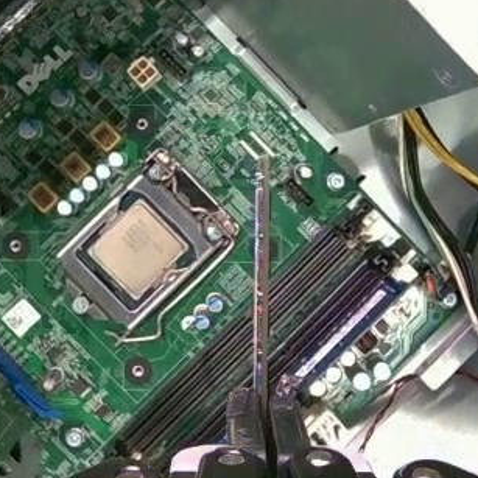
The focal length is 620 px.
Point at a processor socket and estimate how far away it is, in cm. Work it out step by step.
Location: (162, 232)
Opposite edges: (94, 303), (203, 190)
Apparent span = √((203 - 94)² + (303 - 190)²) = 157 px
Actual span ≈ 6.7 cm
Distance from the camera = focal length · actual span / apparent span = 620 · 6.7 / 157 = 26.5 cm
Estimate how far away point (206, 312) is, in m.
0.27
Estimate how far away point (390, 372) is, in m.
0.26
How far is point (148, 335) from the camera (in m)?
0.27
